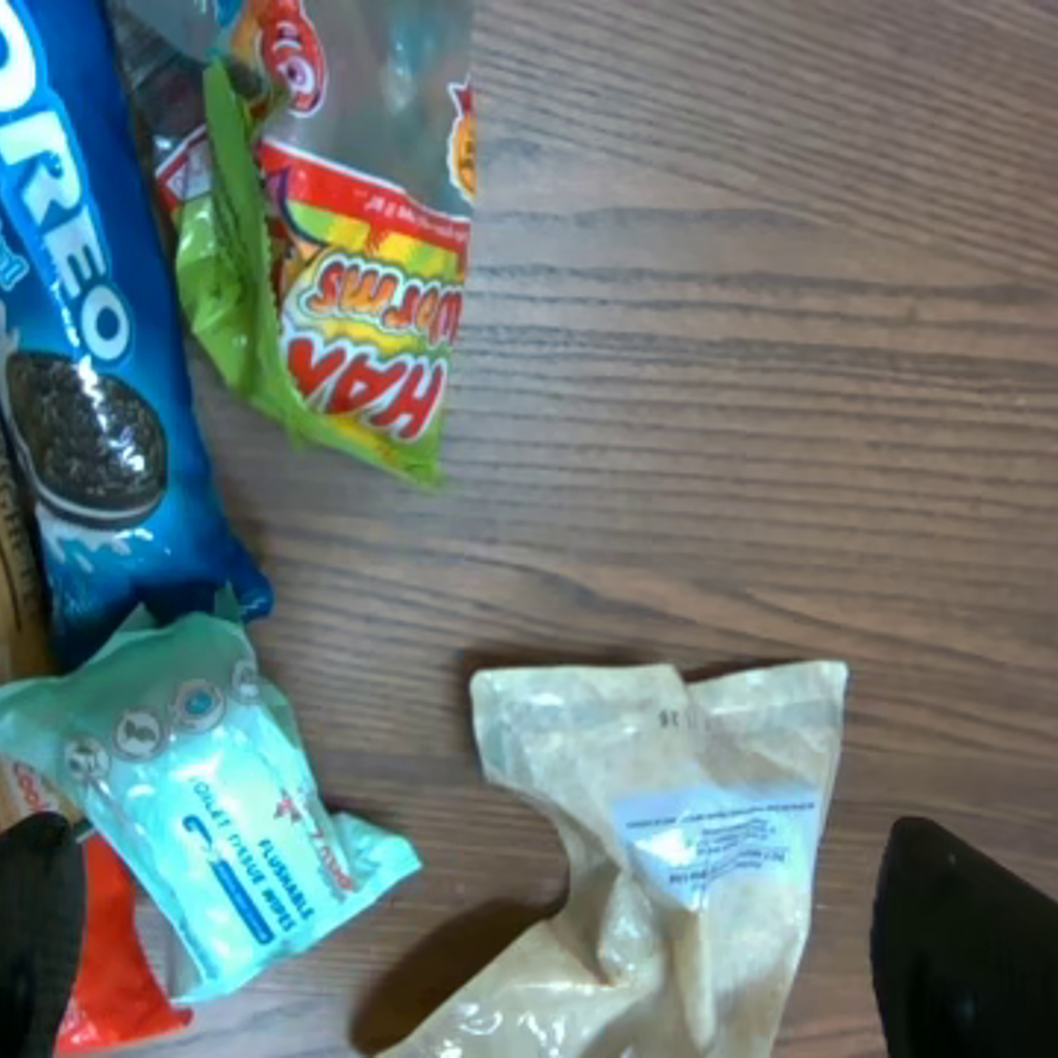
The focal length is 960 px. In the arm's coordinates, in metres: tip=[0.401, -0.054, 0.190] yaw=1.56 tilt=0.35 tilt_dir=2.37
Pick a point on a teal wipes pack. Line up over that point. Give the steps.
Teal wipes pack: pixel (160, 733)
Going straight down, the gripper lands at: (302, 512)
Offset right in the picture: about -0.041 m
Offset up in the picture: about -0.045 m
Picture right, in the arm's axes = (cos(yaw), sin(yaw)) = (cos(1.56), sin(1.56)) = (0.011, 1.000)
Picture up, in the arm's axes = (-sin(yaw), cos(yaw)) = (-1.000, 0.011)
Move = offset right * picture right + offset up * picture up = -0.041 * (0.011, 1.000) + (-0.045) * (-1.000, 0.011) = (0.045, -0.041) m
Goal = tip + move = (0.401, -0.054) + (0.045, -0.041) = (0.446, -0.095) m
Length of the move = sqrt(0.045^2 + (-0.041)^2) = 0.061 m
Lined up to begin with (within 0.02 m)? 0.061 >= 0.02, so no
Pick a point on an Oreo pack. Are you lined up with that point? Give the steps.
Oreo pack: pixel (63, 260)
Going straight down, the gripper lands at: (302, 512)
Offset right in the picture: about -0.056 m
Offset up in the picture: about 0.069 m
Picture right, in the arm's axes = (cos(yaw), sin(yaw)) = (cos(1.56), sin(1.56)) = (0.011, 1.000)
Picture up, in the arm's axes = (-sin(yaw), cos(yaw)) = (-1.000, 0.011)
Move = offset right * picture right + offset up * picture up = -0.056 * (0.011, 1.000) + 0.069 * (-1.000, 0.011) = (-0.070, -0.055) m
Goal = tip + move = (0.401, -0.054) + (-0.070, -0.055) = (0.331, -0.109) m
Length of the move = sqrt((-0.070)^2 + (-0.055)^2) = 0.089 m
Lined up (within 0.02 m)? 0.089 >= 0.02, so no
